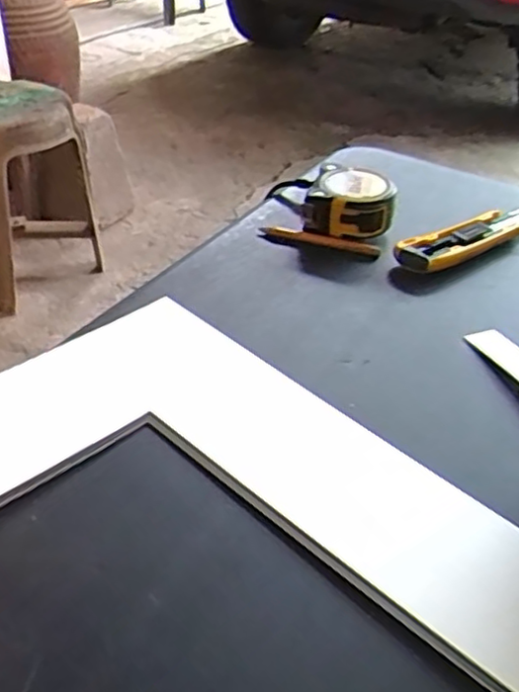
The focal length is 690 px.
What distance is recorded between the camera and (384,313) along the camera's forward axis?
1.538 ft

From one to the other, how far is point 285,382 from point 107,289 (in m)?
1.383

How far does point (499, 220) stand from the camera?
1.840 feet

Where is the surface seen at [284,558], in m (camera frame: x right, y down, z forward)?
(0.011, 0.095, 0.317)

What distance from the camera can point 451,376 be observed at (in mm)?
438

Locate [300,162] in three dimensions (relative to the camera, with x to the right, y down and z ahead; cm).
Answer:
(14.1, -64.1, 239.3)

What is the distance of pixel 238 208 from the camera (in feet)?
6.937

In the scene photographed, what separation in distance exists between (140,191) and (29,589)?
2011 millimetres

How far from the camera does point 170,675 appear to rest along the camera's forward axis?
0.884ft

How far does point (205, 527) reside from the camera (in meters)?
0.325

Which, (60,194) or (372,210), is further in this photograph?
(60,194)

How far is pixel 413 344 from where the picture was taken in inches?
17.70

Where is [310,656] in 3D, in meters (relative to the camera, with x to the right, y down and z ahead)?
(0.020, 0.123, 0.282)

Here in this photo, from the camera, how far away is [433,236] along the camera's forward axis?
538 mm

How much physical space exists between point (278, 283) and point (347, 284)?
50 millimetres

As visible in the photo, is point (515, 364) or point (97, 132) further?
point (97, 132)

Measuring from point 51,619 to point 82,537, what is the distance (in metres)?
0.039

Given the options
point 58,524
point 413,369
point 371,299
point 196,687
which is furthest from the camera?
point 371,299

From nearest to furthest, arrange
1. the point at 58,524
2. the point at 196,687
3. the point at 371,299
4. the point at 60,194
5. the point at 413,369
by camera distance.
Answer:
the point at 196,687, the point at 58,524, the point at 413,369, the point at 371,299, the point at 60,194

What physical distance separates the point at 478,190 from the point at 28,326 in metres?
1.204

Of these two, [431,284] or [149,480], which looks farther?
[431,284]

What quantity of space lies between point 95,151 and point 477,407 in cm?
167.5

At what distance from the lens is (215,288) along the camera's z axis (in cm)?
48.4
